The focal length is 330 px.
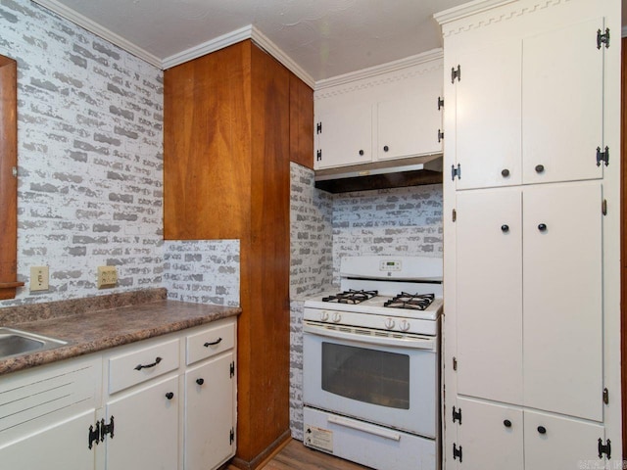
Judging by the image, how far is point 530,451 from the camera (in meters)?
1.63

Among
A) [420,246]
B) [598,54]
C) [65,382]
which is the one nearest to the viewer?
[65,382]

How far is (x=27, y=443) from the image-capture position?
1103 millimetres

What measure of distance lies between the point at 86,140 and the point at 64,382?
1328 mm

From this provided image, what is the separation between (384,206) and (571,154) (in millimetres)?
1309

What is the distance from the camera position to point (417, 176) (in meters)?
2.31

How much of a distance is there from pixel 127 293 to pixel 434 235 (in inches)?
85.1

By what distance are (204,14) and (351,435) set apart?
2594 mm

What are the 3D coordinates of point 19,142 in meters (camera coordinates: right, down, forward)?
(-1.43, -0.45, 1.59)

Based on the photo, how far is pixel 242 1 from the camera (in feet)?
5.66

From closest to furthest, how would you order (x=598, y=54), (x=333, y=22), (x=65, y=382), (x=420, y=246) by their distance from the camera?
(x=65, y=382) < (x=598, y=54) < (x=333, y=22) < (x=420, y=246)

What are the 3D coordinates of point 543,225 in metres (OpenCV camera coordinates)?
(1.14, -0.05, 1.62)

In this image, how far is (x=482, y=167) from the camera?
1771 mm

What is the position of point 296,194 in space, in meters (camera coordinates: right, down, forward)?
(-0.13, -0.30, 2.43)

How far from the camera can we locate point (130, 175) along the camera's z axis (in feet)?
6.94

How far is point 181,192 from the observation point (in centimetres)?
223

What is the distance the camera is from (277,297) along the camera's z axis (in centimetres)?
221

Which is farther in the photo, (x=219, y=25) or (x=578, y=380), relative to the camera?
(x=219, y=25)

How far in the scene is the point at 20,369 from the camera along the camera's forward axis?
107 cm

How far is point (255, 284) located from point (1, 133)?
142 centimetres

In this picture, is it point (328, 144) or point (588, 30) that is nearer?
point (588, 30)

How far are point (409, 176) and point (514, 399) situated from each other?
4.73 feet
